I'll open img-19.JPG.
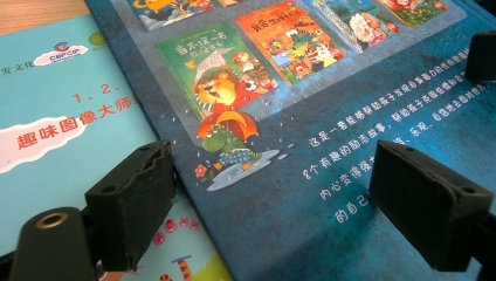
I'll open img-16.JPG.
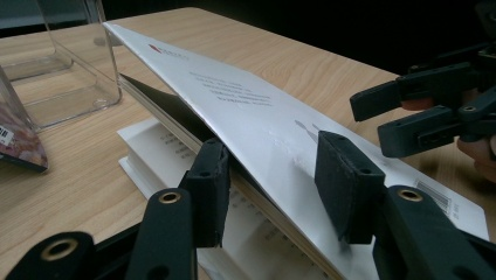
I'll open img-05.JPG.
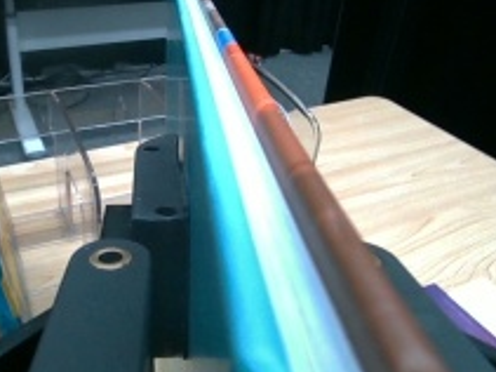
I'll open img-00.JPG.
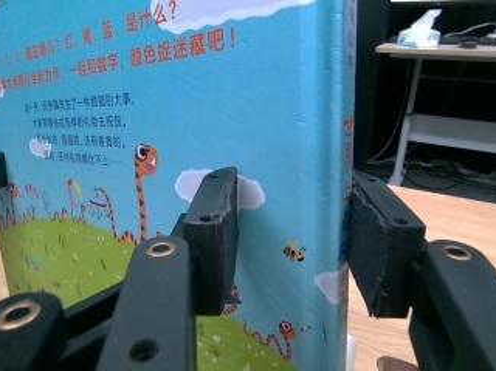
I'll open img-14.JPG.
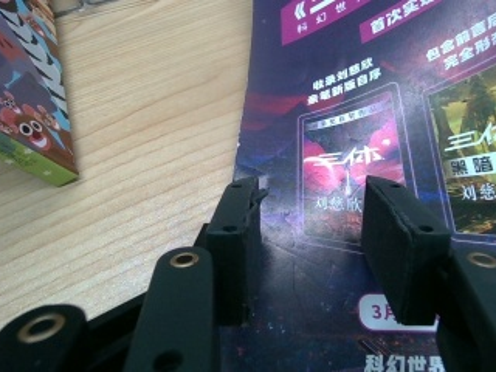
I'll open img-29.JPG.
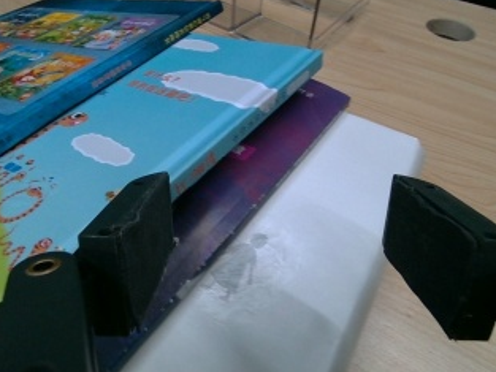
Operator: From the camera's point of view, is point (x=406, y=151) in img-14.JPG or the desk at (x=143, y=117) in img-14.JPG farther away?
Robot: the desk at (x=143, y=117) in img-14.JPG
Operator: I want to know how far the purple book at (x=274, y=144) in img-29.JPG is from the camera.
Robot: 168 mm
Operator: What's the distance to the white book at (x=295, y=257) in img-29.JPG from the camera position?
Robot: 139 mm
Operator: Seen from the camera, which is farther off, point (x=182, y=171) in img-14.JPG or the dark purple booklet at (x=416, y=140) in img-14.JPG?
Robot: point (x=182, y=171) in img-14.JPG
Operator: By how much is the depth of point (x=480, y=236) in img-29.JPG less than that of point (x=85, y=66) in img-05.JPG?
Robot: 2108 mm
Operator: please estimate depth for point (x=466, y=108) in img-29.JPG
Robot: 271 mm
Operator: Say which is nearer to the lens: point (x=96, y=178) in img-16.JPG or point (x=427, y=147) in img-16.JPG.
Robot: point (x=427, y=147) in img-16.JPG
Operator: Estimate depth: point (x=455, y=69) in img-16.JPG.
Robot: 187 mm
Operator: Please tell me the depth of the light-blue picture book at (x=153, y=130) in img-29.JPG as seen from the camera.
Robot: 148 mm
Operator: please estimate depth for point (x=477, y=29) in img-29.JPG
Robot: 363 mm
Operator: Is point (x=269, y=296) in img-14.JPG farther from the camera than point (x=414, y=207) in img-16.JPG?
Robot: yes
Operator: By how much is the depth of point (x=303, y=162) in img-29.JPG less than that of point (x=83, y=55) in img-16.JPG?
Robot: 92 mm
